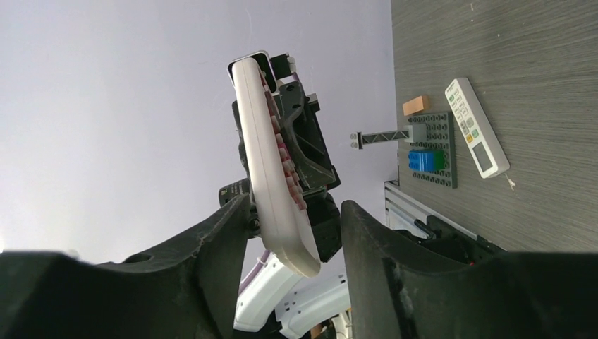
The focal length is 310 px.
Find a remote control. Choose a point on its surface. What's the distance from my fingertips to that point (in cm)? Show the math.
Where the fingertips would meet: at (294, 205), depth ≈ 14.9 cm
Remote control: at (486, 151), depth ≈ 40.2 cm
Forward = object depth - fingertip depth = 40.2 - 14.9 = 25.3 cm
Right of the fingertips ≈ 25.0 cm
Down from the fingertips ≈ -4.2 cm
Total distance = √(forward² + right² + down²) = √(25.3² + 25.0² + (-4.2)²) = 35.8 cm
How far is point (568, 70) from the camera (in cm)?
30.3
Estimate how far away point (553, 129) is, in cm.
32.6
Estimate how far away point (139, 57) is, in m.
0.639
